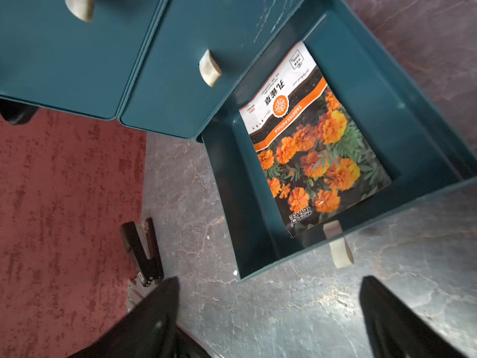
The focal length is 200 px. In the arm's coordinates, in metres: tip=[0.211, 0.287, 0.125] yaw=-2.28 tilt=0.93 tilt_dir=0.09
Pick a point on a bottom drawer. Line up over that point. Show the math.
Bottom drawer: at (427, 159)
Where the gripper would land: (338, 259)
Gap right in the image ≈ 0.054 m
Gap up in the image ≈ 0.070 m
Image right, in the arm's axes = (cos(yaw), sin(yaw)) = (cos(-2.28), sin(-2.28)) = (-0.651, -0.759)
Image up, in the arm's axes = (-sin(yaw), cos(yaw)) = (0.759, -0.651)
Move = gap right * image right + gap up * image up = 0.054 * (-0.651, -0.759) + 0.070 * (0.759, -0.651) = (0.018, -0.087) m
New position = tip + move = (0.211, 0.287) + (0.018, -0.087) = (0.229, 0.200) m
Distance to move = sqrt(0.018^2 + (-0.087)^2) = 0.089 m
Lined up already (within 0.02 m)? 0.089 >= 0.02, so no
